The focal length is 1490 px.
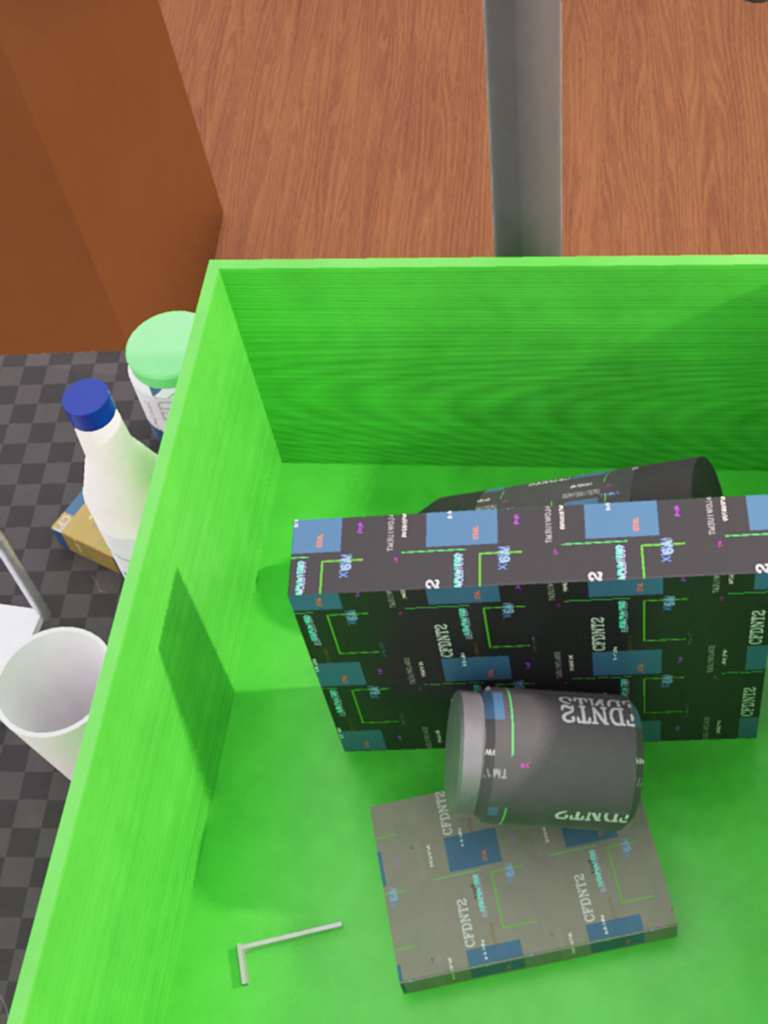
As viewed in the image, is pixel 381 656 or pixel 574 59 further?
pixel 574 59

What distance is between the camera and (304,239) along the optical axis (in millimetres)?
2597

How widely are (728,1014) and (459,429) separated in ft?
1.477

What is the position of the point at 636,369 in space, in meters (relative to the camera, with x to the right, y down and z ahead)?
(0.175, -0.098, 1.033)

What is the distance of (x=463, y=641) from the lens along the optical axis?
896 millimetres

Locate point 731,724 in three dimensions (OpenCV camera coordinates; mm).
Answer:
(226, 138, 971)

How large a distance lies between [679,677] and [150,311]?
1468 millimetres

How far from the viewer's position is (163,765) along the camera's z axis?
3.002ft

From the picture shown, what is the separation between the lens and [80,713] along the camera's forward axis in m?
1.060

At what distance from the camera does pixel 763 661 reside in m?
0.903

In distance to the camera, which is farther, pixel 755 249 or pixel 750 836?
pixel 755 249

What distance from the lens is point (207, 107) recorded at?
2843 mm

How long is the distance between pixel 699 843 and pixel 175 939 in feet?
1.109

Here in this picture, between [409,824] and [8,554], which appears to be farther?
[8,554]

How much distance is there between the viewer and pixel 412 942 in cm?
91.8

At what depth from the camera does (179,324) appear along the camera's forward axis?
1150 mm

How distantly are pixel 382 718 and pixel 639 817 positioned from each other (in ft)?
0.578
